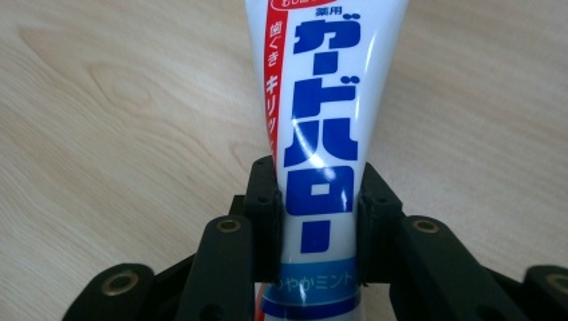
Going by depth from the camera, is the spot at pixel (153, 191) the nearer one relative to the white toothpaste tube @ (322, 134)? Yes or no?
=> No
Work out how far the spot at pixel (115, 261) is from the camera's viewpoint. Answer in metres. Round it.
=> About 0.14 metres
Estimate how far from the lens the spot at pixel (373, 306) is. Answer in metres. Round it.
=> About 0.11 metres
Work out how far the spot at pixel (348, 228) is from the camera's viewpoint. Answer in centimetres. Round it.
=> About 8 centimetres
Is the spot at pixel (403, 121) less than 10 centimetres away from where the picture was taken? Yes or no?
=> No
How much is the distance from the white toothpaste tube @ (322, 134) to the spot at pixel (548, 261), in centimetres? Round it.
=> About 11 centimetres
